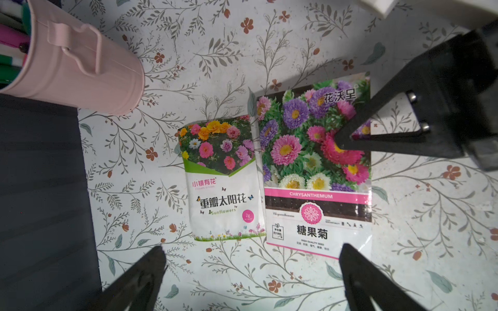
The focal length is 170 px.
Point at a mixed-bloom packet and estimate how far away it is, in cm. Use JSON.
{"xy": [216, 146], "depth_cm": 22.9}
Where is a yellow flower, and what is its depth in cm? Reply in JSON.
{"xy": [203, 134], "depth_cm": 23.0}
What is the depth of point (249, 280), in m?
0.234
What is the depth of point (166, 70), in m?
0.243
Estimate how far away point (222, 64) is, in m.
0.227
